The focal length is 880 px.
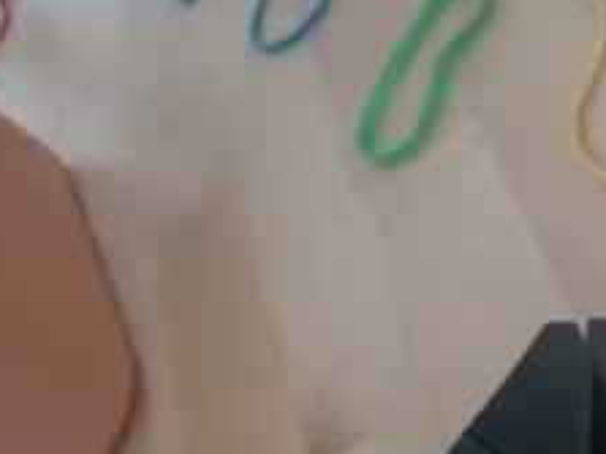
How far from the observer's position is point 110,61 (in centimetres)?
46.0

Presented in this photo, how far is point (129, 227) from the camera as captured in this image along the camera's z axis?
0.387 meters

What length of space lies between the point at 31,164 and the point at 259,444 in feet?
0.554

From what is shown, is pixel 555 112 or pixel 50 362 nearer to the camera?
pixel 555 112

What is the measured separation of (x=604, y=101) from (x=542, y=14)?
0.046 metres

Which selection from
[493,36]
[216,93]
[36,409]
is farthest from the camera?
[216,93]

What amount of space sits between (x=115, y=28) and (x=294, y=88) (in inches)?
6.02

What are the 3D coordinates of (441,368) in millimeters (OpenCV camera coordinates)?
(40, 40, 251)

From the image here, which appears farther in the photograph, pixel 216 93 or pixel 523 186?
pixel 216 93

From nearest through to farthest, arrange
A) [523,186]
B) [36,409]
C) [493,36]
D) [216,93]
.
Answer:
[523,186]
[493,36]
[36,409]
[216,93]

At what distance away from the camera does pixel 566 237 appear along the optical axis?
240mm

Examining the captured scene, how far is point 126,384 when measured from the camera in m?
0.346

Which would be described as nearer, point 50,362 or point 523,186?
point 523,186

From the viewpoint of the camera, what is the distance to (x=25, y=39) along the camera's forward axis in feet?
1.752

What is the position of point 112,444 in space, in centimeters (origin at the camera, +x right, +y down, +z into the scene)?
(-6.5, 7.7, 33.7)

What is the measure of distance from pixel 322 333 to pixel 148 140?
15.4 centimetres

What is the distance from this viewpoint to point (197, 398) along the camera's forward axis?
0.317 metres

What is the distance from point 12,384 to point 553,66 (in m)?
0.200

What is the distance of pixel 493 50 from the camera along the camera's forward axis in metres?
0.289

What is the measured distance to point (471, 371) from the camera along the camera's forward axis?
0.244m

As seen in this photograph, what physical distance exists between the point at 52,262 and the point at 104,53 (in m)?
0.140

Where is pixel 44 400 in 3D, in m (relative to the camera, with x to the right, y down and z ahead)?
(-0.083, 0.058, 0.319)

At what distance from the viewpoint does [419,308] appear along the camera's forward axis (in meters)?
0.266
